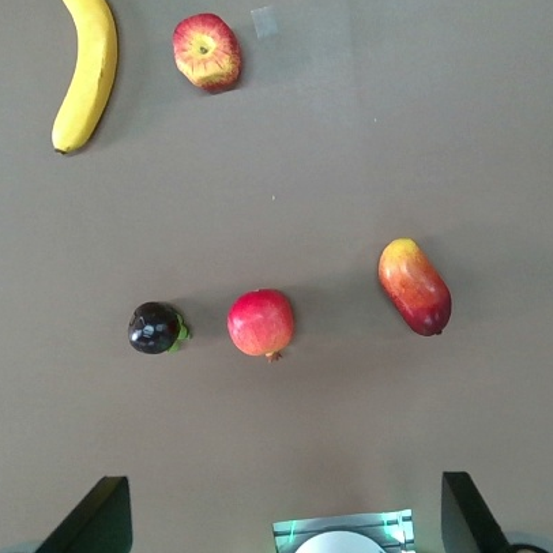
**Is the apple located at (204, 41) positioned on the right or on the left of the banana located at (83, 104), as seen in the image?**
right

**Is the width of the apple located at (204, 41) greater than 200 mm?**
no

